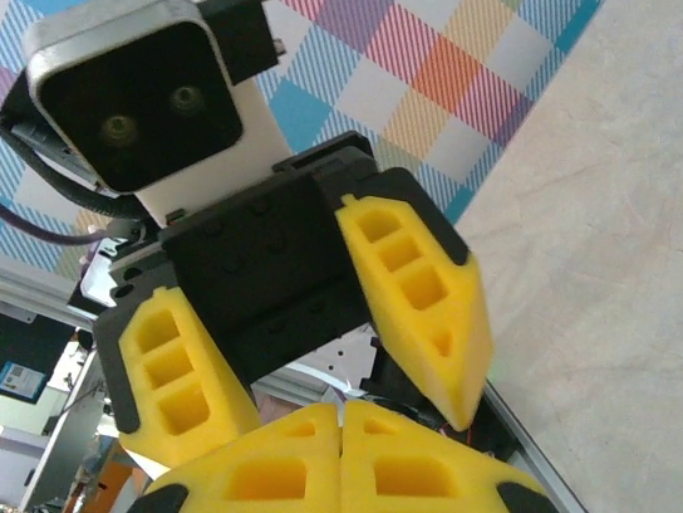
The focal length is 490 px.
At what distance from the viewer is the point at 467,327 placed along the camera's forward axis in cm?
11.6

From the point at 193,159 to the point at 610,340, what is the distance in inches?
18.17

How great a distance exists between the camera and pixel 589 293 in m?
0.518

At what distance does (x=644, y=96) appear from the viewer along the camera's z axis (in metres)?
0.560

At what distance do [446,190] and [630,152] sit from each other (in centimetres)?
32.9

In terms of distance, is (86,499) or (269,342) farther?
(86,499)

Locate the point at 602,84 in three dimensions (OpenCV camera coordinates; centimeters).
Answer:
(33.4, -22.0, 62.9)

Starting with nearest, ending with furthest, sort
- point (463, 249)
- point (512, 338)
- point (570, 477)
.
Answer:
point (463, 249)
point (570, 477)
point (512, 338)

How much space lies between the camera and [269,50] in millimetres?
128

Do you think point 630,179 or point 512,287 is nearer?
point 630,179

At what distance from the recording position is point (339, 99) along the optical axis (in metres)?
0.745

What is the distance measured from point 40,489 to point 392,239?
3.328 feet

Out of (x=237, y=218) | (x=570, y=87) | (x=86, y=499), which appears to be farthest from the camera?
(x=86, y=499)

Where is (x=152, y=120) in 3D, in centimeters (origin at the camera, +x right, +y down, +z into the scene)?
(-4.9, -3.6, 12.7)

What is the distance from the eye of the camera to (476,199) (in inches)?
30.18

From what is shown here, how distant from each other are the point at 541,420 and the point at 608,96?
1.319ft

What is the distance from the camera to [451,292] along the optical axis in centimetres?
12.3

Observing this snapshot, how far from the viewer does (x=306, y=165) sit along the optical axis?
0.168 m

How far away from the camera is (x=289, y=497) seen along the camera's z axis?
0.242ft

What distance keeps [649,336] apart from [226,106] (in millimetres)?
451

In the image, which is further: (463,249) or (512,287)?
(512,287)

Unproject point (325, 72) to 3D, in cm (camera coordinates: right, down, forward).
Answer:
(-2.3, -27.3, 72.4)

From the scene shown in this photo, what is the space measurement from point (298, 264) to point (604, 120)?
0.570 metres
